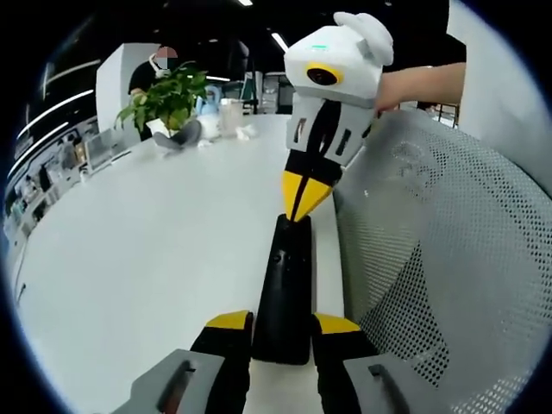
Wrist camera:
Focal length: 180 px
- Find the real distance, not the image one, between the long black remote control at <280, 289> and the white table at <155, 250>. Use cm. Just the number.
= 15.5
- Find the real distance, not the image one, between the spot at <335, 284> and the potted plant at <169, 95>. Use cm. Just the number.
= 65.9
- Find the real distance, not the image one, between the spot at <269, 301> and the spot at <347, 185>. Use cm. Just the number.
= 20.0
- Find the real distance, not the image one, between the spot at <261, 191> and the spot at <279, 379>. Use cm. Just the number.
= 24.0
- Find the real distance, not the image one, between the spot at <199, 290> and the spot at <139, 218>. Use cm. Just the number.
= 18.0
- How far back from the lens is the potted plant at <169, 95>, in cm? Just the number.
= 37.7
